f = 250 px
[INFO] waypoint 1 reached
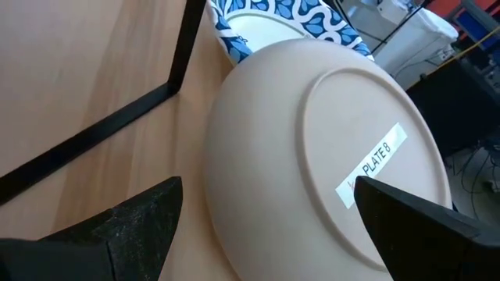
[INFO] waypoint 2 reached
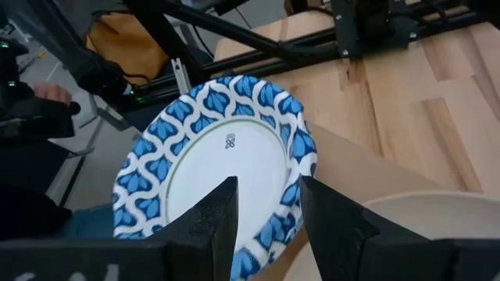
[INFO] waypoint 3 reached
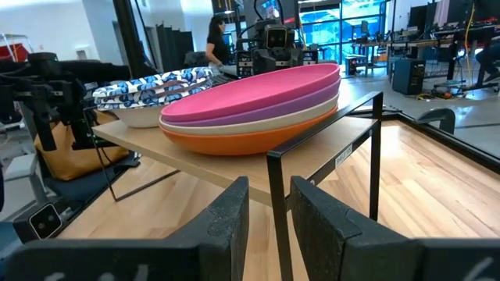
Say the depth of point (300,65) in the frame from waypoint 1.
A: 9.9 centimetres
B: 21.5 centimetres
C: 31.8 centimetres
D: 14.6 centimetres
D
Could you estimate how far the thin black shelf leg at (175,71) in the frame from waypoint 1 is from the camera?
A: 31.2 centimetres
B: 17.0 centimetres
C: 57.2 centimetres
B
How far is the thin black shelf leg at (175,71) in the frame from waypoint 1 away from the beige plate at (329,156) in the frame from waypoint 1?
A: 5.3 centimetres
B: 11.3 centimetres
B
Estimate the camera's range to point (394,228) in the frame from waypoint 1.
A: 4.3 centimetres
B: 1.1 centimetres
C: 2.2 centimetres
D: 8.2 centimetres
D
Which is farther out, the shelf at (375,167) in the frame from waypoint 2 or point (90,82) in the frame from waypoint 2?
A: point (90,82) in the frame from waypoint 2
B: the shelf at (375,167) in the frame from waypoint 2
A
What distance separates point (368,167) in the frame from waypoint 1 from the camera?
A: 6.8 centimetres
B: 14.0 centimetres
B
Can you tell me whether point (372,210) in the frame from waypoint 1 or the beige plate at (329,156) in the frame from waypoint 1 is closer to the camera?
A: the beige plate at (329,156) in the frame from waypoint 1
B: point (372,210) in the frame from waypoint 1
B
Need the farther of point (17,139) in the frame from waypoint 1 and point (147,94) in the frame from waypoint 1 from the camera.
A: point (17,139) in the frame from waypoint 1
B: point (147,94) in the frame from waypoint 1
B
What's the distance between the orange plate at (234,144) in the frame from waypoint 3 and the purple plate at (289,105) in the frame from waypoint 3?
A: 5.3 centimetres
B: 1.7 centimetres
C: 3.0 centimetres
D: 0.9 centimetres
A
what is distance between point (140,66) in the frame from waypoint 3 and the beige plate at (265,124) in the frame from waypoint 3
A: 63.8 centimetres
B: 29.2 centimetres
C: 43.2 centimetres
A
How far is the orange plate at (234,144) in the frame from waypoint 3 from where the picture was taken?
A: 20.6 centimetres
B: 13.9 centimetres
A
